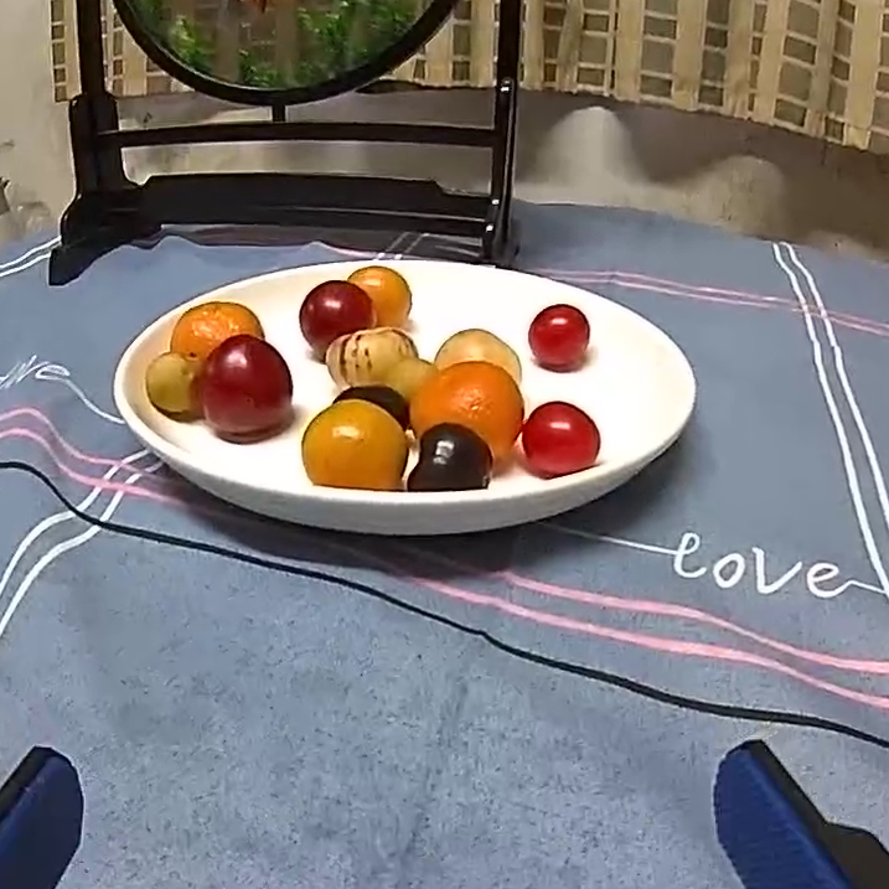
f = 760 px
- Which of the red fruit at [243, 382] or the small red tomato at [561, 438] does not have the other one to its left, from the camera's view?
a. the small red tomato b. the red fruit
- b.
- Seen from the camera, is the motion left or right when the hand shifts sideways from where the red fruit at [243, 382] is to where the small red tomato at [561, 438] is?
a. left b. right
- b.
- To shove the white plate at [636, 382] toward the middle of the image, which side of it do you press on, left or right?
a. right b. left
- a.
